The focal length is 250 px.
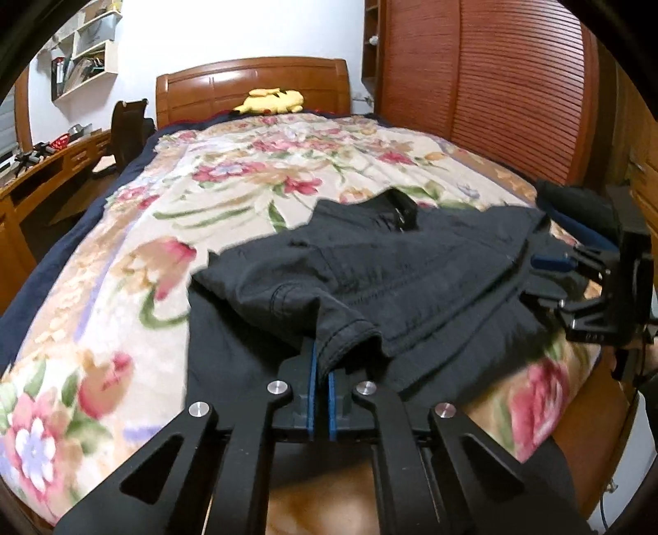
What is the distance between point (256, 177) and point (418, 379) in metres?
0.573

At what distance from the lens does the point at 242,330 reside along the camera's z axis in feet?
0.574

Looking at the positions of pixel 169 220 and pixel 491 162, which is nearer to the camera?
pixel 169 220

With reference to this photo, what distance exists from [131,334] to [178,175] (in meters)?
0.575

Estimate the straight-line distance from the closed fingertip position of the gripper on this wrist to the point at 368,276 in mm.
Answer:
72

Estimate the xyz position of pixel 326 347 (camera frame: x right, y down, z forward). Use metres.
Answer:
(0.001, 0.028, 0.095)

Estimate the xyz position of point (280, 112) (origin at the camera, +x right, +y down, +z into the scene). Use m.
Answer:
(-0.274, -1.028, 1.351)

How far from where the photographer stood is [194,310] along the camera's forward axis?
190 millimetres

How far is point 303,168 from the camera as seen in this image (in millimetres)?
625

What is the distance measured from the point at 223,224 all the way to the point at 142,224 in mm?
193

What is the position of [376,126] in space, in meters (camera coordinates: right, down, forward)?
(0.294, -0.841, 1.235)

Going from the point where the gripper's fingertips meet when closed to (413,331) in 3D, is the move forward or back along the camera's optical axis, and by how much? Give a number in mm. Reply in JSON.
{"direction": "forward", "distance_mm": 26}

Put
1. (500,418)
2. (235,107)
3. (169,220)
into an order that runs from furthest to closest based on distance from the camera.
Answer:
(235,107)
(169,220)
(500,418)

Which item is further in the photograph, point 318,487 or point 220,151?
point 220,151

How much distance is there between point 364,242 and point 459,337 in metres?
0.109

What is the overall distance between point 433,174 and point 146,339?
742 millimetres

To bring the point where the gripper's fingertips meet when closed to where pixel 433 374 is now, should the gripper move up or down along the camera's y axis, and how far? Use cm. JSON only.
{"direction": "down", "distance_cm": 2.8}

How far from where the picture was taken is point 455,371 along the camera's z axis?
0.476 ft

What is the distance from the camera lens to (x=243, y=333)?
17.3 cm

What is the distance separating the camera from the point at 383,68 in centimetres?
126.8

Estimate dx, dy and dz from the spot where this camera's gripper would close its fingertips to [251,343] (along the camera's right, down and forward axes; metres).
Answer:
(-0.050, 0.012, 0.037)

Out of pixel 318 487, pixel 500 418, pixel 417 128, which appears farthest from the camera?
pixel 417 128

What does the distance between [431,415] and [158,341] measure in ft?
0.839

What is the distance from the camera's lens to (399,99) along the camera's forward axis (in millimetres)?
1274

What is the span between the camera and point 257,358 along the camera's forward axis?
0.521 ft

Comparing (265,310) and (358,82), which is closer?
(265,310)

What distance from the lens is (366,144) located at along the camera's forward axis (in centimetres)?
85.4
